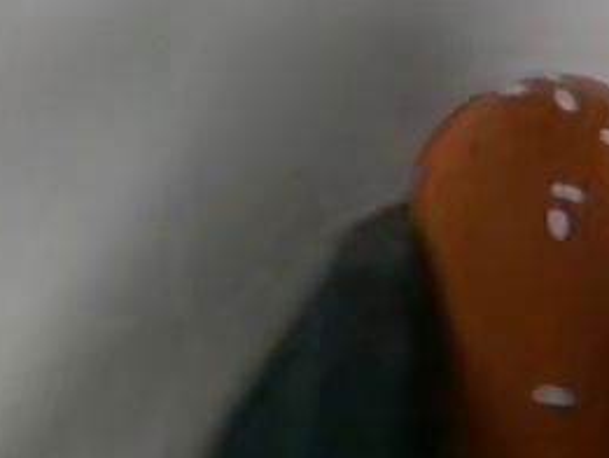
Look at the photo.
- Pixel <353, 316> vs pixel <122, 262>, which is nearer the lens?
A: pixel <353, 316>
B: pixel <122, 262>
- A: pixel <353, 316>
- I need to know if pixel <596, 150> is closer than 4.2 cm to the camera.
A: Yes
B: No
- B: No
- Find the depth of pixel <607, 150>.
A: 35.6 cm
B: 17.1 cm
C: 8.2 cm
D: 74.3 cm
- C: 8.2 cm
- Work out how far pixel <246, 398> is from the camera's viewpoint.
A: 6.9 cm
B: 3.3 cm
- A: 6.9 cm
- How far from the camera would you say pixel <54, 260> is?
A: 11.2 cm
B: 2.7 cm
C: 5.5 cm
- A: 11.2 cm
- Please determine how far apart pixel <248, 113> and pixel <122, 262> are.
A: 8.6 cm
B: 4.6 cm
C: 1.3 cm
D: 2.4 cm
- D: 2.4 cm
